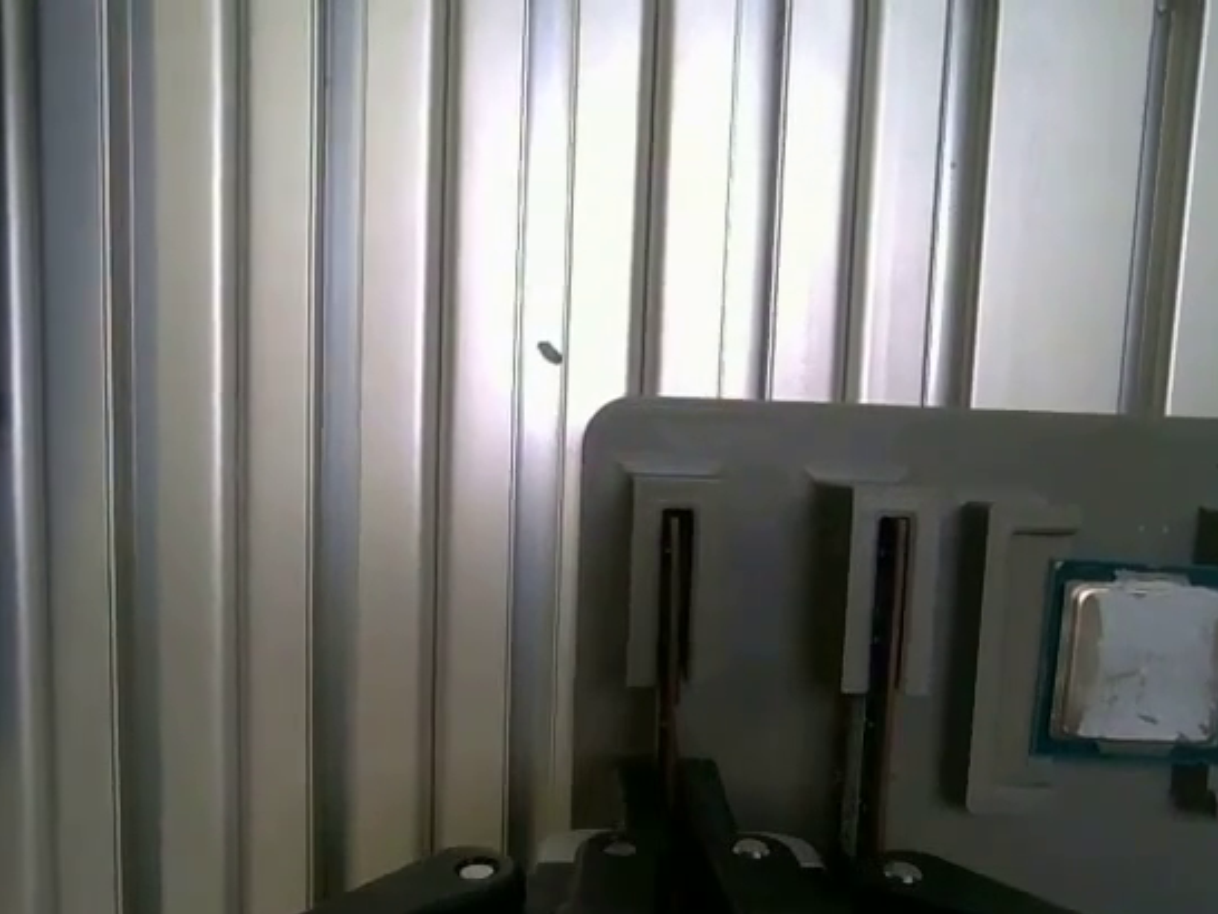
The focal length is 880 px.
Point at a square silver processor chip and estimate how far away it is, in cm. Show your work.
Pixel: (1147, 640)
Endpoints: (1134, 744), (1154, 576)
Span in the image = √((1154 − 1134)² + (744 − 576)²) = 169 px
Actual span ≈ 3.1 cm
Distance = focal length × actual span / span in the image = 880 × 3.1 / 169 = 16.1 cm
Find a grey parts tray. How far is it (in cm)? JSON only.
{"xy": [1187, 852], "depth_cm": 17.3}
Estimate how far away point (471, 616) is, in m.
0.176
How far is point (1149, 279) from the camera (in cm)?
17.0
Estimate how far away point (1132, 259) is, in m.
0.169
